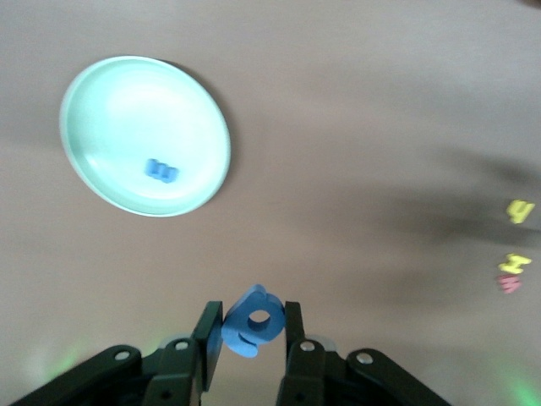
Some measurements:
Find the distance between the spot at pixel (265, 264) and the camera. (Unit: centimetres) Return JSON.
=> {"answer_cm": 51.6}
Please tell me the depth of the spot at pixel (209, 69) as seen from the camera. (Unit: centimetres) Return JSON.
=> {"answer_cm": 38.2}
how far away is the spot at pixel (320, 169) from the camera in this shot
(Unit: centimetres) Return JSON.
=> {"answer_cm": 44.1}
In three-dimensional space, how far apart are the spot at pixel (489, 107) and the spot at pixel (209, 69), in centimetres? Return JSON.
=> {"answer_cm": 34.6}
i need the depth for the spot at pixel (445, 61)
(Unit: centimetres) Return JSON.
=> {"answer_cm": 37.8}
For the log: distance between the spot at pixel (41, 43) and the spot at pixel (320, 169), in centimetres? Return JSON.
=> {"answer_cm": 36.0}
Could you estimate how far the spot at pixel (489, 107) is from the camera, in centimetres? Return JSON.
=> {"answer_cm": 40.4}
